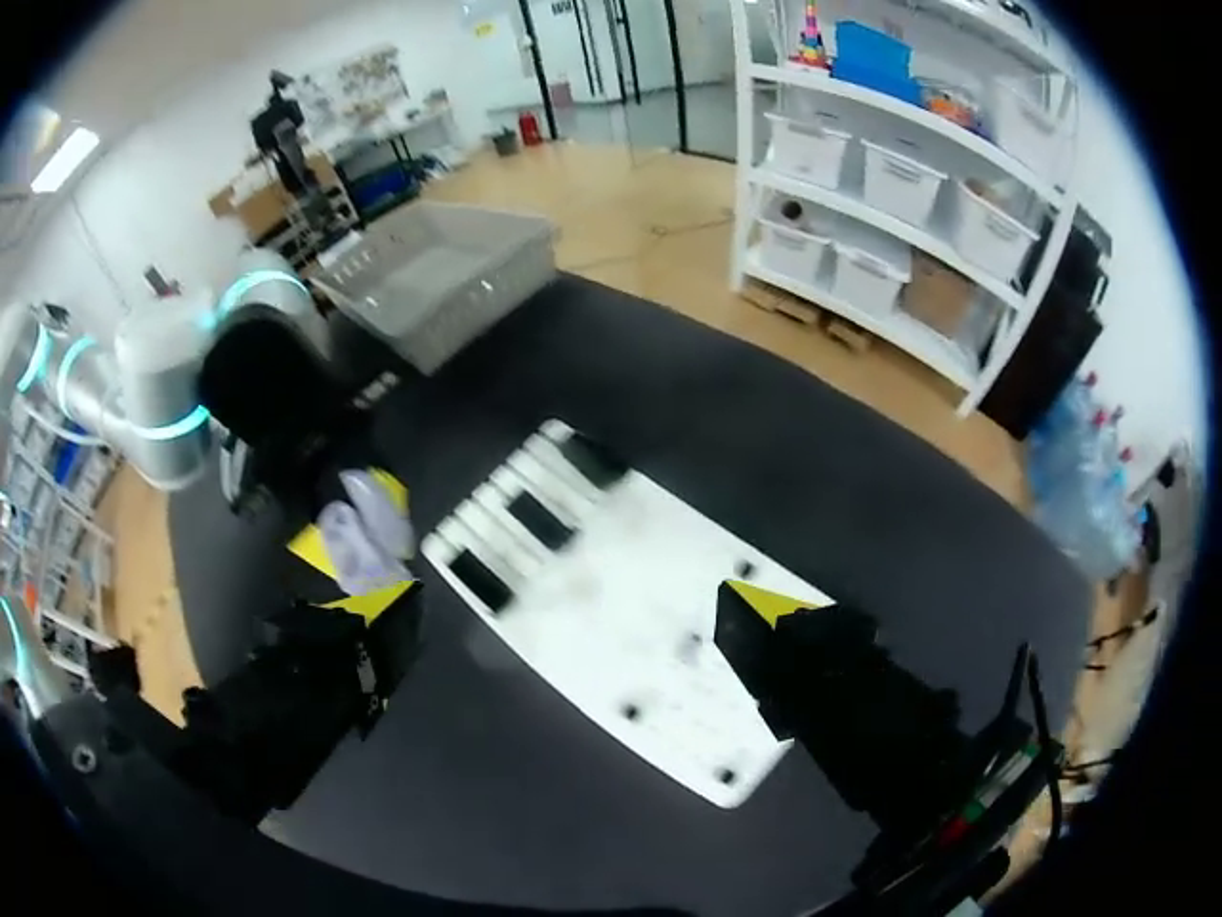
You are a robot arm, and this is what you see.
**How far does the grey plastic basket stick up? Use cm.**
roughly 7.5 cm

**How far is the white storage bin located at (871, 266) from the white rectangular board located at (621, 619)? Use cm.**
roughly 145.5 cm

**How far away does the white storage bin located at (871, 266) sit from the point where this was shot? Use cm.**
roughly 104.5 cm

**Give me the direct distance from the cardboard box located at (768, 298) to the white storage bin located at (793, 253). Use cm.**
roughly 24.7 cm

